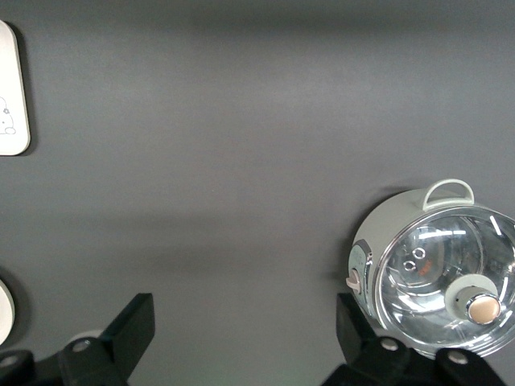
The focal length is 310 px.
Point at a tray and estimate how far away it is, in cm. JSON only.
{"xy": [13, 96], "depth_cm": 52.7}
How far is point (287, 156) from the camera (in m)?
0.549
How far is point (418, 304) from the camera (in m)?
0.510
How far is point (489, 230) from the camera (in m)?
0.475
